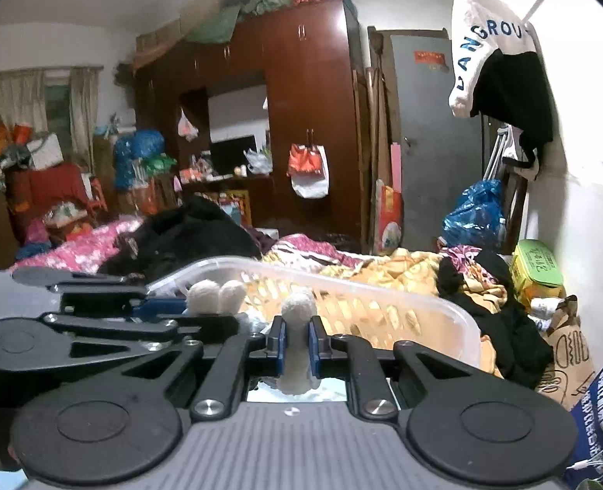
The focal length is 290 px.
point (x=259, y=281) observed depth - 0.31 metres.
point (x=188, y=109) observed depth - 2.84 metres.
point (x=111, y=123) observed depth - 2.79 metres.
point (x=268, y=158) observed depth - 2.65 metres.
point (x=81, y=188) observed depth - 2.44 metres.
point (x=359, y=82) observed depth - 2.12 metres.
